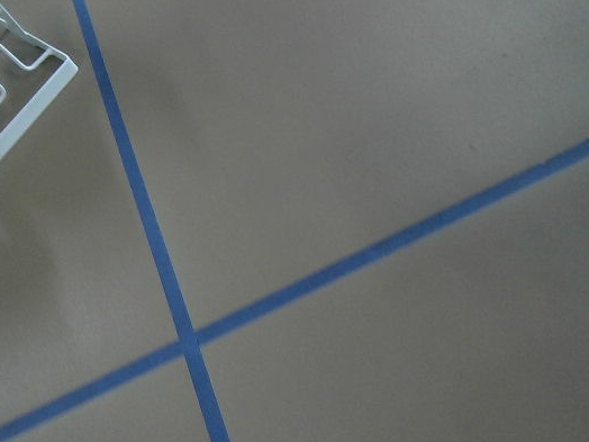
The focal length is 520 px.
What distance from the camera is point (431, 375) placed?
276 mm

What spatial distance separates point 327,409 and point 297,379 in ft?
0.07

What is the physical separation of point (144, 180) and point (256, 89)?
0.332ft

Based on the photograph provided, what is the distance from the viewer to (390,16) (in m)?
0.37

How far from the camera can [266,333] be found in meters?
0.30

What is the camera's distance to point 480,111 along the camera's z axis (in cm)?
32.9

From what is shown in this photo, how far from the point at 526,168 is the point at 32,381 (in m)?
0.32

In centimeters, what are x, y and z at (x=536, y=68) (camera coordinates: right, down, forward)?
(15.5, -9.8, 33.3)

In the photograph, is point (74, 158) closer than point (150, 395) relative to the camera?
No

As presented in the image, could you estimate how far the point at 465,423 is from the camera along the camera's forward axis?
0.868 ft

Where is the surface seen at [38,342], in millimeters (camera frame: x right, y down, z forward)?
(-160, 76, 326)

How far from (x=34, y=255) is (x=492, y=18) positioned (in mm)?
350

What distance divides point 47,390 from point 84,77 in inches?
9.19

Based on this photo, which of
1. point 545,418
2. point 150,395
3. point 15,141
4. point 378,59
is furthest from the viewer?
point 15,141

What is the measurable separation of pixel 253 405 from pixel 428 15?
0.927ft

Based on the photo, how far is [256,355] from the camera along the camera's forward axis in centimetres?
29.7

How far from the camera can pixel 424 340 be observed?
0.28 meters

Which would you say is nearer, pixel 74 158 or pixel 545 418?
pixel 545 418

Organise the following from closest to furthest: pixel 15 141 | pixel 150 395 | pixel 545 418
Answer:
pixel 545 418
pixel 150 395
pixel 15 141

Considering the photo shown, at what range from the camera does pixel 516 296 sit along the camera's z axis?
283mm

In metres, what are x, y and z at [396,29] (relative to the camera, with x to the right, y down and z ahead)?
(0.072, -0.134, 0.366)

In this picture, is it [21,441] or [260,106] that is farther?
[260,106]

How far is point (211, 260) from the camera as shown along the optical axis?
1.066 ft
